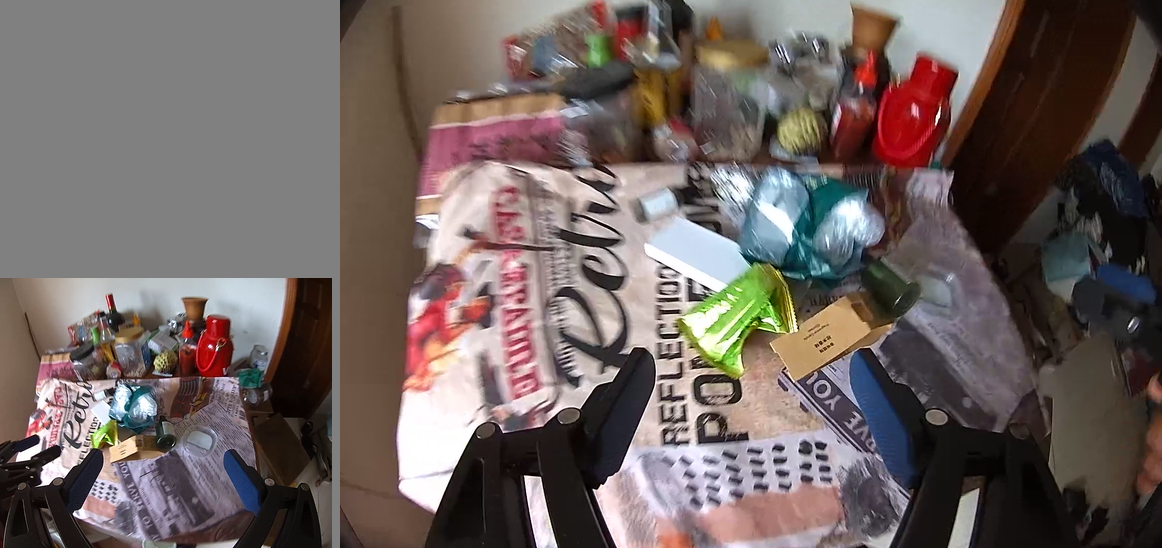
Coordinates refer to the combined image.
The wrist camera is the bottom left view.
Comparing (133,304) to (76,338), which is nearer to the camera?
(133,304)

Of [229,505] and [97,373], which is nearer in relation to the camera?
[229,505]

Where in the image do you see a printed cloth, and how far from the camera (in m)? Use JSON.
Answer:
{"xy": [190, 478], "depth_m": 0.275}

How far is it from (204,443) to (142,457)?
14.2 centimetres

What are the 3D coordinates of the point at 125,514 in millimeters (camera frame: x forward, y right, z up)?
(239, -81, -207)

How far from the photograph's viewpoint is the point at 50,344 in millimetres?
679

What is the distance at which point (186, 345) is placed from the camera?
1.345ft

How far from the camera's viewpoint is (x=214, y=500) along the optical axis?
240mm

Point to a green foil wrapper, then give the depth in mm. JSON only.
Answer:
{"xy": [104, 435], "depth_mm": 310}

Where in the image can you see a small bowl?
[158,547]

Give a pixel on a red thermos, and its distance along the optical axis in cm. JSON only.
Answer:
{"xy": [215, 348], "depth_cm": 33.5}

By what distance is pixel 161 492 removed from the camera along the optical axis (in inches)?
10.35

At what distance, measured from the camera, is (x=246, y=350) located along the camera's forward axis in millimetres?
666

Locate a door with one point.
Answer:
[318, 331]

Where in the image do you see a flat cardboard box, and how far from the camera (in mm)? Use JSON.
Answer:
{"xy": [130, 446], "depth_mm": 293}

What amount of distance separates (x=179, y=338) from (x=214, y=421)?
39.1 centimetres

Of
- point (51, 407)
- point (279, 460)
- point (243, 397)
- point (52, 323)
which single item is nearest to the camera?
point (243, 397)

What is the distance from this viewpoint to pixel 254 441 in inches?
11.98

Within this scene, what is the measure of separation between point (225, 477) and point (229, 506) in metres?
0.063

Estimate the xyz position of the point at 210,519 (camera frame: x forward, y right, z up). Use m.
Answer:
(0.217, 0.087, -0.204)

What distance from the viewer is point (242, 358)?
707 millimetres

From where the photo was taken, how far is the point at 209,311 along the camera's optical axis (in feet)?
1.770

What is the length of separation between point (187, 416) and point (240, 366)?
59.9 cm
